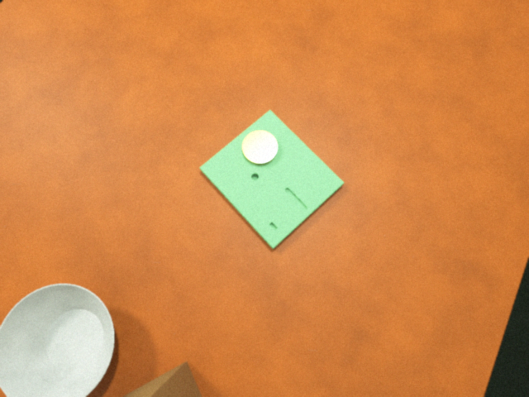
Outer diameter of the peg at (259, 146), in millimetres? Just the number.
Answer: 40
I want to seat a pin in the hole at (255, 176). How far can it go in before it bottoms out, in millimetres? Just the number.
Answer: 7
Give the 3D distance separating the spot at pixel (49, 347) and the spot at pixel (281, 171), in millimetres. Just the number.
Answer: 305
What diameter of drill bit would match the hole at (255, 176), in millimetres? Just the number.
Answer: 9
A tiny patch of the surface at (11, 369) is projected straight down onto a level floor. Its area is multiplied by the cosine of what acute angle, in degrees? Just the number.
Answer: 56
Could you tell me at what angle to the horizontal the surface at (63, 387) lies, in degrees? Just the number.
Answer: 54
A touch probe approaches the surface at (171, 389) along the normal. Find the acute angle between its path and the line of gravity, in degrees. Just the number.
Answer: 90
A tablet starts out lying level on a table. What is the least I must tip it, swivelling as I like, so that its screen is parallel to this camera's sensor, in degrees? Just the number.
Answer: 15
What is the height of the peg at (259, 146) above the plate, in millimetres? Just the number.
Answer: 7
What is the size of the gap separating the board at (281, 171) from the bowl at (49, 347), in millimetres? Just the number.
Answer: 161
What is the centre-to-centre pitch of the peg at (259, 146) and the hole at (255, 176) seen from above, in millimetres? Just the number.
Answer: 35
